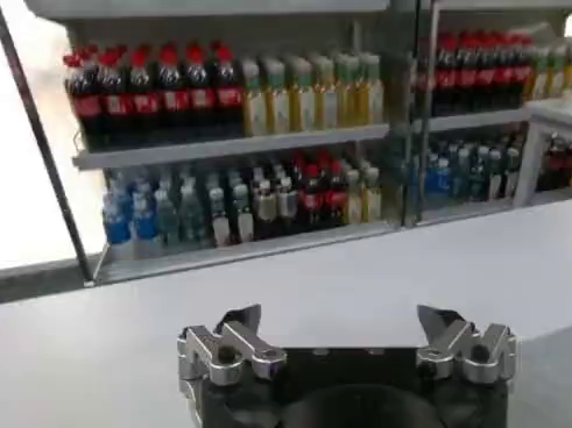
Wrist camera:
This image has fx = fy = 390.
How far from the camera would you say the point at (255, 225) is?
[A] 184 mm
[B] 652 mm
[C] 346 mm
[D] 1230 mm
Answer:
D
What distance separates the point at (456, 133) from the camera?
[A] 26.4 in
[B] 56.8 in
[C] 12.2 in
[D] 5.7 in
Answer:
B
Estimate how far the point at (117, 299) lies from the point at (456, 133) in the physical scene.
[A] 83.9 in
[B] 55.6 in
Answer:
B
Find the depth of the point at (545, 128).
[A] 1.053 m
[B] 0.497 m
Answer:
A
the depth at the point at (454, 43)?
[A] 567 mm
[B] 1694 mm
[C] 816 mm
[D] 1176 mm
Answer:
D
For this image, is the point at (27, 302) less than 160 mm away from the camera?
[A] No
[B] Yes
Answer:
A
